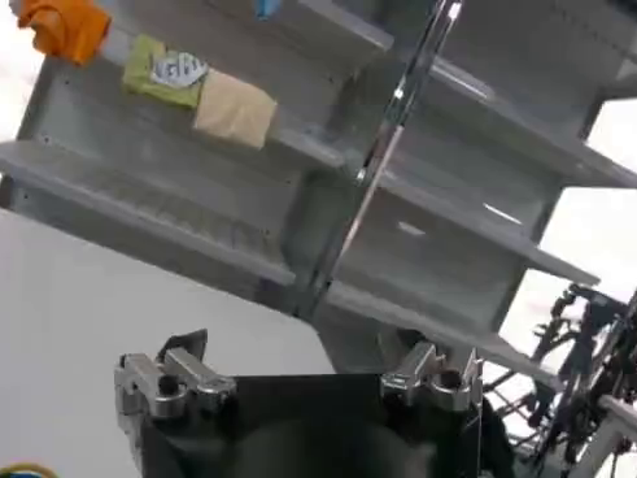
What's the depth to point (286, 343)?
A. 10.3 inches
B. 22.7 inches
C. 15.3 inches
B
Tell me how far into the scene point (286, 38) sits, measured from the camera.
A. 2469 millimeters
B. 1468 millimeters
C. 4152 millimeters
B
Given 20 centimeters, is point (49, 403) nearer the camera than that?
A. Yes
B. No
B
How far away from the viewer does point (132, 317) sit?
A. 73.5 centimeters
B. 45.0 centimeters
B
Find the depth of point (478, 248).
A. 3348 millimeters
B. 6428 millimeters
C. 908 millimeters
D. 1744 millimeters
D
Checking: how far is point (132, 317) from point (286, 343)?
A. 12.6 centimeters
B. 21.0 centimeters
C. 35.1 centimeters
B
